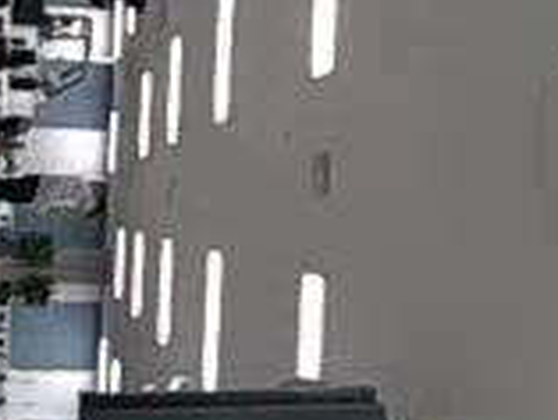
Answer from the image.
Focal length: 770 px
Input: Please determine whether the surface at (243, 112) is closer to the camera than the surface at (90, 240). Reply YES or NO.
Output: YES.
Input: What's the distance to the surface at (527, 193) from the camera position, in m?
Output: Close to 2.79 metres.
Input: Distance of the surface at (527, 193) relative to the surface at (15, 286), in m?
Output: ~10.68 metres
